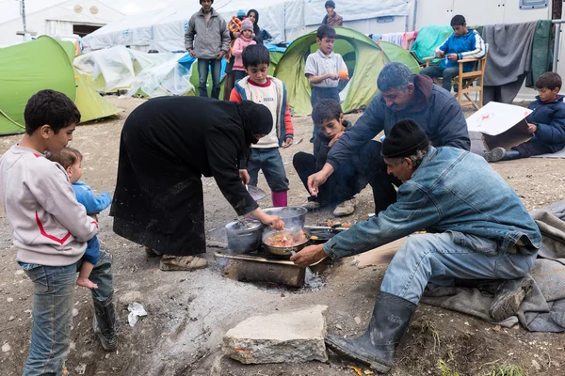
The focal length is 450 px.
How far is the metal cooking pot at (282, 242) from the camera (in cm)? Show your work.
Edge pixels: (262, 241), (308, 239)
Physical span ~ 33.8 cm
Apparent span = sqrt((308 - 262)**2 + (241 - 239)**2) = 46 px
Depth = focal length * physical span / apparent span = 450 * 33.8 / 46 = 330.7 cm
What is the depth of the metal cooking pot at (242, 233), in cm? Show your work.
Edge pixels: (226, 229), (263, 229)
Physical span ~ 29.5 cm
Apparent span = 263 - 226 = 37 px
Depth = focal length * physical span / apparent span = 450 * 29.5 / 37 = 358.8 cm
